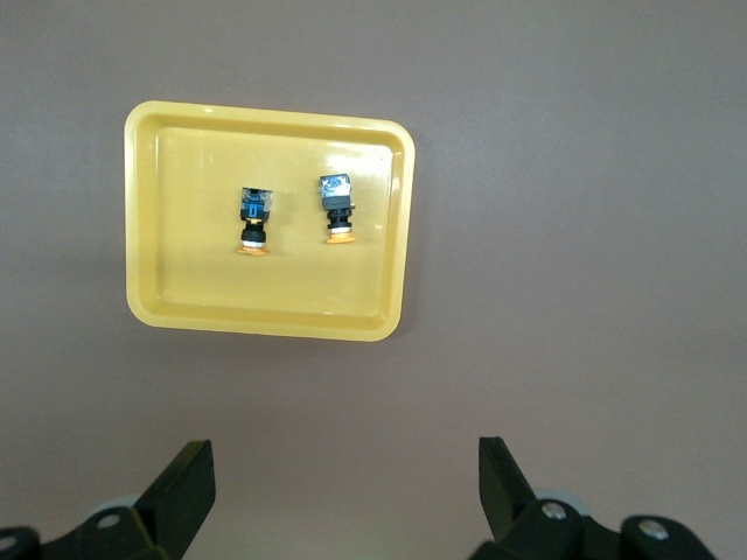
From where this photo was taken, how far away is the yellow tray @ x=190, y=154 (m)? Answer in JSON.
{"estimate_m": 0.539}
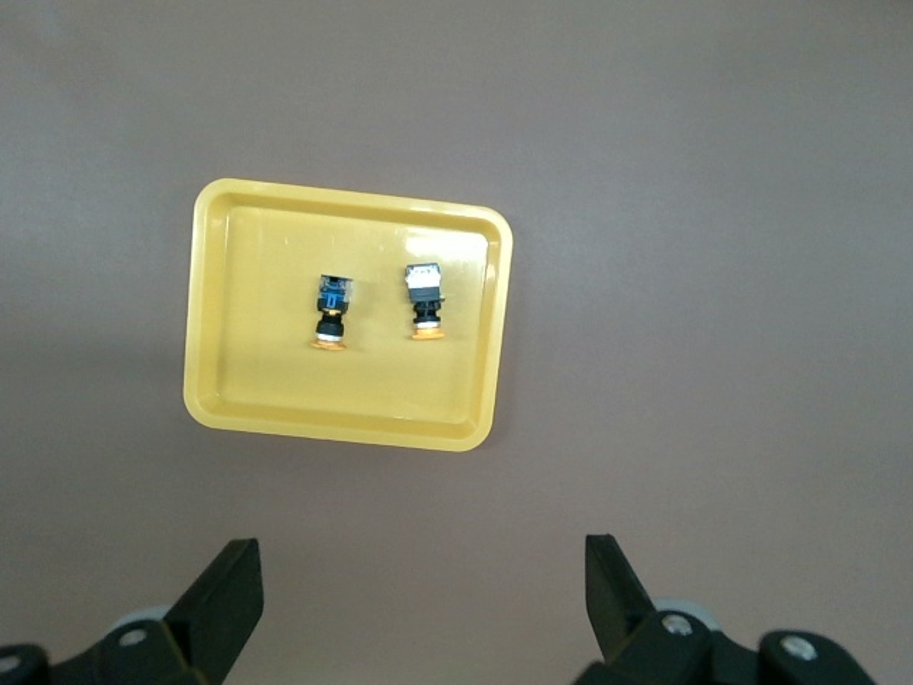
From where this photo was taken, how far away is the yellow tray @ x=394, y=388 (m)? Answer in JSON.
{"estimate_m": 0.617}
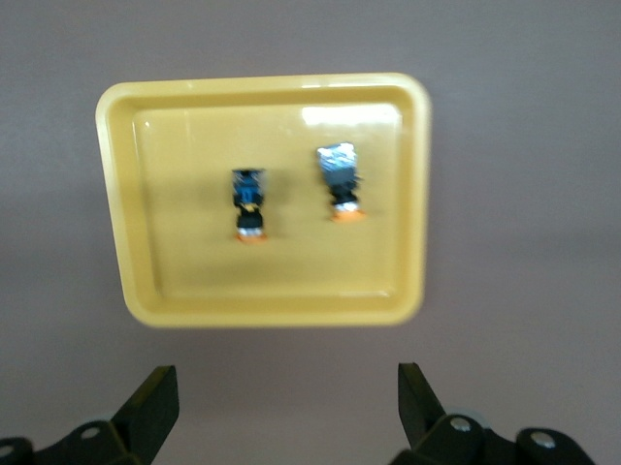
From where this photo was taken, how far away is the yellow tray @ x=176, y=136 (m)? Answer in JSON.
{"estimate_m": 0.401}
